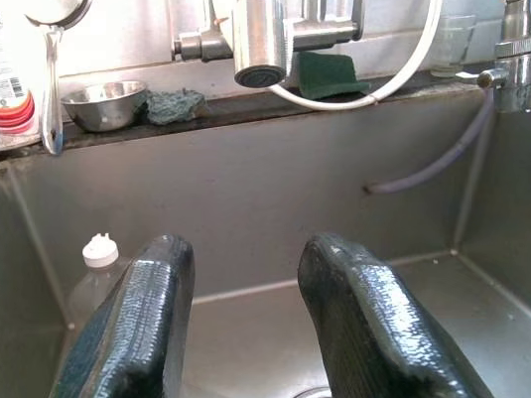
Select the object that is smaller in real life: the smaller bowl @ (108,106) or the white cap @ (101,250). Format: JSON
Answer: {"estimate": "white cap"}
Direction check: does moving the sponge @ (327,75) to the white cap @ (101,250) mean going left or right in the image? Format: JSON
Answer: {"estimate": "left"}
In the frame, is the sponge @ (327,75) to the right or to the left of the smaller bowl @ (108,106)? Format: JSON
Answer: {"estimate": "right"}
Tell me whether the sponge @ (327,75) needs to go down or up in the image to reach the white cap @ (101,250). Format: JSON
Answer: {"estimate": "down"}
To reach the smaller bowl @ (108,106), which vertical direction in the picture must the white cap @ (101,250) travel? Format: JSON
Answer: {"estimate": "up"}
